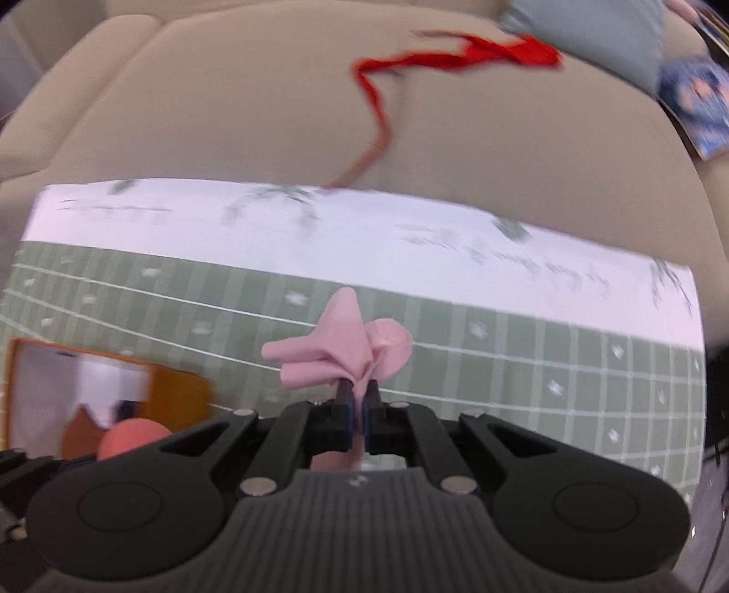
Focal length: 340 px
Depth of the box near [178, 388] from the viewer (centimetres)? The camera is 23.7 cm from the box near [178, 388].
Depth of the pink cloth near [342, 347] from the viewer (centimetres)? The camera is 14.4 cm from the pink cloth near [342, 347].
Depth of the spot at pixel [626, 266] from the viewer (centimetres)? The camera is 36.9 cm from the spot at pixel [626, 266].
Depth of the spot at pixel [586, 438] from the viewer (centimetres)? The camera is 30.2 cm from the spot at pixel [586, 438].
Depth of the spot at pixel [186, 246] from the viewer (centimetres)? The camera is 37.4 cm from the spot at pixel [186, 246].
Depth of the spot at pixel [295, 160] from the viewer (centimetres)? The camera is 42.3 cm from the spot at pixel [295, 160].
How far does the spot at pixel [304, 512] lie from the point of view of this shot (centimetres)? 4.9 cm, roughly.
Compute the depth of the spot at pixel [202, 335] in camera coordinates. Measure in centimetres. Looks like 34.0 cm.
